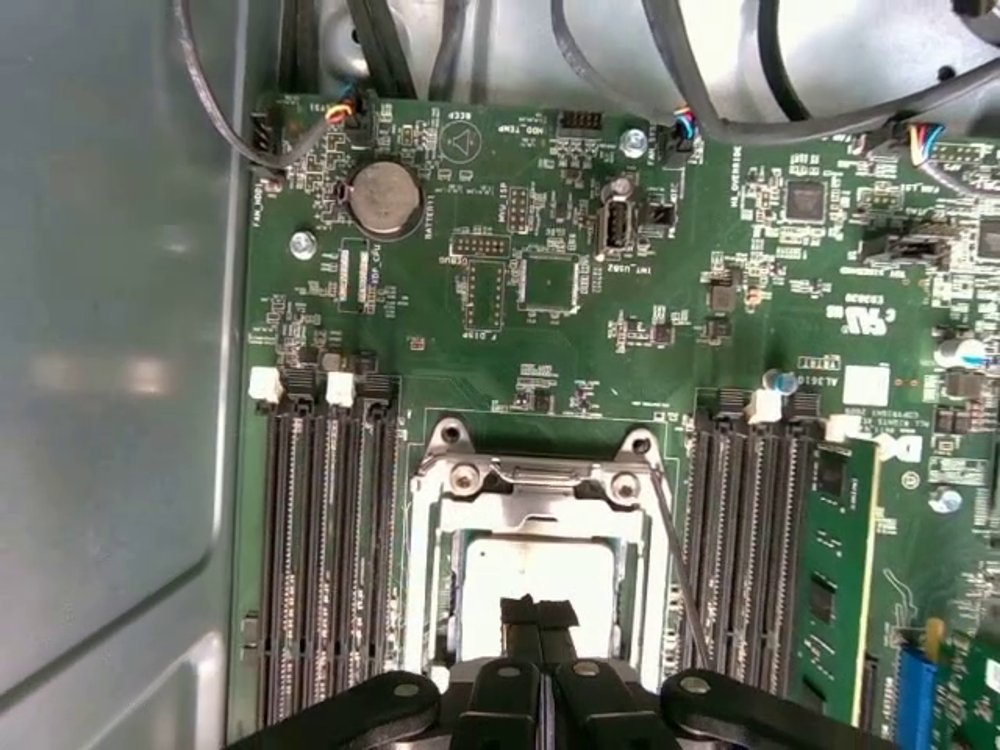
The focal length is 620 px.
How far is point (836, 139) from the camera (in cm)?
18.0
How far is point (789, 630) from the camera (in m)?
0.180
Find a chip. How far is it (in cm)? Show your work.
Pixel: (803, 196)
Edge pixels: (787, 199), (826, 203)
Apparent size = √((826 − 787)² + (203 − 199)²) = 39 px
Physical size ≈ 1.2 cm
Distance from the camera = focal length × physical size ÷ apparent size = 620 × 1.2 ÷ 39 = 19.1 cm
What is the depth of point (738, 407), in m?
0.169
